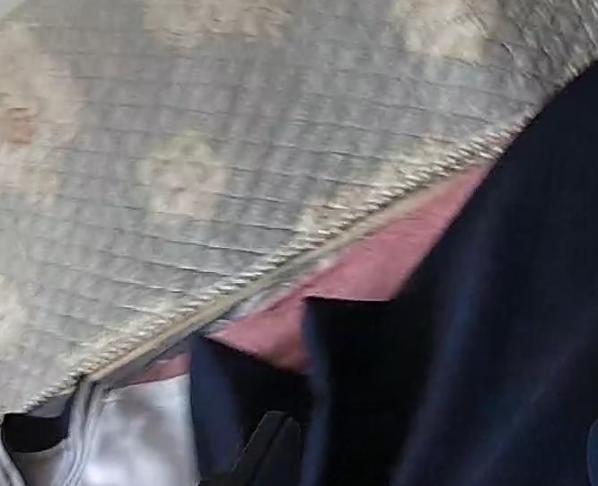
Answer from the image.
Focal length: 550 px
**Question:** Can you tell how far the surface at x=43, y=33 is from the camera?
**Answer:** Maybe 19.6 inches.

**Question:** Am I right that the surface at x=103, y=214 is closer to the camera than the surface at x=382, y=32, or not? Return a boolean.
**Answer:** False

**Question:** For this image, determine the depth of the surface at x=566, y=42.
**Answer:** About 17.0 inches.

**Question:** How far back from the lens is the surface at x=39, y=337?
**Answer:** I'd say 22.0 inches.

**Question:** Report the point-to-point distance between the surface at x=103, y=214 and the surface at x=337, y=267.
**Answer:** roughly 9.7 inches

